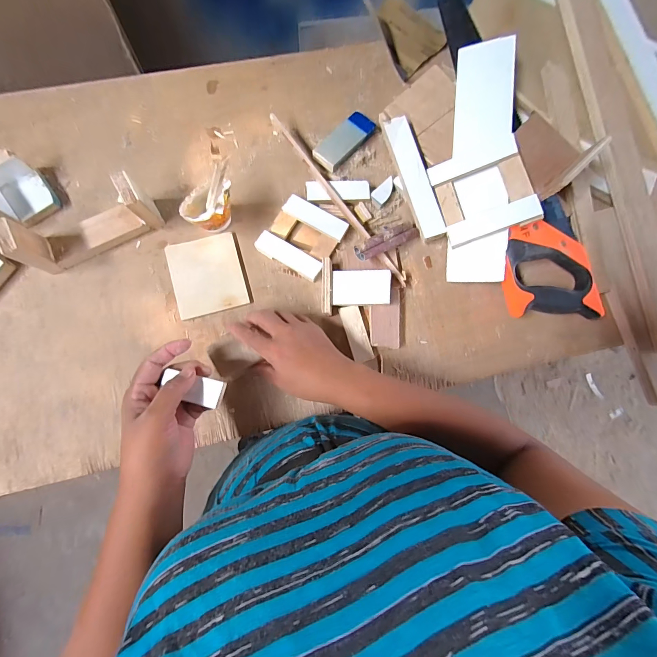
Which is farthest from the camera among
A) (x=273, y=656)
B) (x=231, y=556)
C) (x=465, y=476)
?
(x=465, y=476)

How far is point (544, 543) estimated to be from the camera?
18.0 centimetres

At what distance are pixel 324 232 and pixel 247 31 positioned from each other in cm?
62.5

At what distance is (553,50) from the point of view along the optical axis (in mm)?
472

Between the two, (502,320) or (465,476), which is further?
(502,320)

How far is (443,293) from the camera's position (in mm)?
460

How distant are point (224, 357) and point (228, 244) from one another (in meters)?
0.155

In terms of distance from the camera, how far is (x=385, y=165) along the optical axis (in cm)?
47.7

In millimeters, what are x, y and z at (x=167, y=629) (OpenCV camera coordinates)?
(-90, 168, 185)

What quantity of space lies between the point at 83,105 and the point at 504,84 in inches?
22.46

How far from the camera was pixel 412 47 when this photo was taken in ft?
1.652

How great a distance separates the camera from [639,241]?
446mm

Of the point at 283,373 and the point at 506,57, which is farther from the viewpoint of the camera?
the point at 506,57

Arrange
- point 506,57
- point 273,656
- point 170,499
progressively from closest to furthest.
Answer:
point 273,656
point 170,499
point 506,57

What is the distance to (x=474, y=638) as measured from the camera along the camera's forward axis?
0.484ft

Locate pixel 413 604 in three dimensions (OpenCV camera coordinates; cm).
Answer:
(4.2, 13.7, 16.4)

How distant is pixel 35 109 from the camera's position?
450mm

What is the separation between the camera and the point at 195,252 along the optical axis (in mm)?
439

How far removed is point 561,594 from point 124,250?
0.529 metres

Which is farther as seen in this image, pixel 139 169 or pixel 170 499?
pixel 139 169

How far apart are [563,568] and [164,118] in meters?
0.619

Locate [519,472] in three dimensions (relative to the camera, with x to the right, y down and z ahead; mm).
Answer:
(182, 137, 316)

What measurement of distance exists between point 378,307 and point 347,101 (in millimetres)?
313
